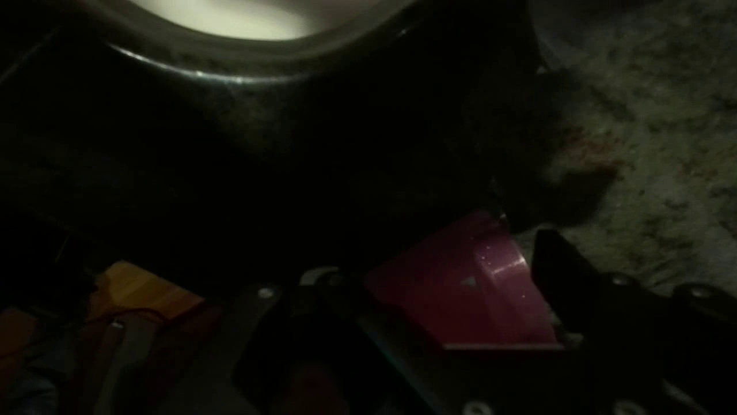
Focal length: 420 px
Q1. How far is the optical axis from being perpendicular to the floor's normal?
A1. 45°.

